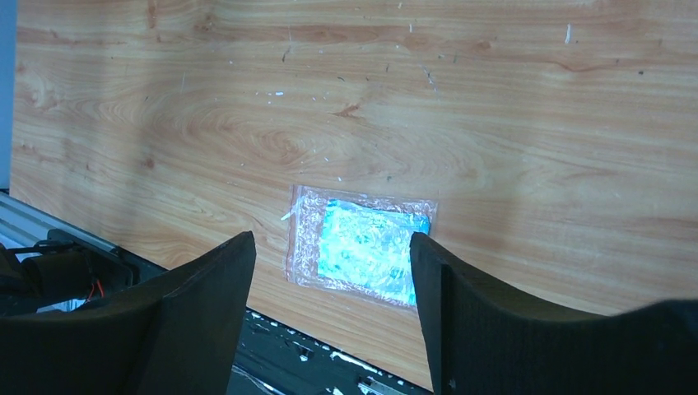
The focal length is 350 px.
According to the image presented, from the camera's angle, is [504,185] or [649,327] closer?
[649,327]

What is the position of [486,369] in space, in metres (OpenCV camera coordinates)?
(0.027, 0.034, 0.069)

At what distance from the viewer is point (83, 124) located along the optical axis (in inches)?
18.53

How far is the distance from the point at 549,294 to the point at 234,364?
301 mm

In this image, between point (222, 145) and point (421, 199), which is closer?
point (421, 199)

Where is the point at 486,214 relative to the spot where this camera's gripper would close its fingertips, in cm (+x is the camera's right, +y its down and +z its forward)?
(10.6, -0.6, 10.1)

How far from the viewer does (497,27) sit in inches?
9.53

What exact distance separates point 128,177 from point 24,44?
1.043ft

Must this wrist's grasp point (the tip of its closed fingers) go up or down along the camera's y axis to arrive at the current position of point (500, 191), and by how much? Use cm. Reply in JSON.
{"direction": "up", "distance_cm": 2.2}

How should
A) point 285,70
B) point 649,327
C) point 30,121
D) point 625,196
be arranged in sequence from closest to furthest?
point 649,327 < point 625,196 < point 285,70 < point 30,121

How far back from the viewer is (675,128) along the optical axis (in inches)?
7.98

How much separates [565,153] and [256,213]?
260 mm

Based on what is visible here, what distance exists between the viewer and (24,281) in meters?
0.378

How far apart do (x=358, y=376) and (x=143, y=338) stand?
270 millimetres

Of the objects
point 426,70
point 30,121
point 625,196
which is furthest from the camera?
point 30,121

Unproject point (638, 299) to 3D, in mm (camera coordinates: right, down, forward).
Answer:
(178, 63, 213)

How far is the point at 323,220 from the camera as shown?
0.307m

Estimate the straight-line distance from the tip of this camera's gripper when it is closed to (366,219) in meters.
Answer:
0.141

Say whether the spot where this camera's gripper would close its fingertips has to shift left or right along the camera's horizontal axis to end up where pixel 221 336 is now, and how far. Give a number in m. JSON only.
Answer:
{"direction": "left", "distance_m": 0.032}

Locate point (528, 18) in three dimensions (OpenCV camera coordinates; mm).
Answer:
(121, -118, 233)

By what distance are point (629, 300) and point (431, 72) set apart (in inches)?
7.77

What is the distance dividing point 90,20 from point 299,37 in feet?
1.095

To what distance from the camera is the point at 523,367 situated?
55mm

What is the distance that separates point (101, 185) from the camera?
1.504 ft

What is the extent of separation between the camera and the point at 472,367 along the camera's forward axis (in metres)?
0.076

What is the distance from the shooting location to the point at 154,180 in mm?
410

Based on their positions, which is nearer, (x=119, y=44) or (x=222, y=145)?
(x=222, y=145)
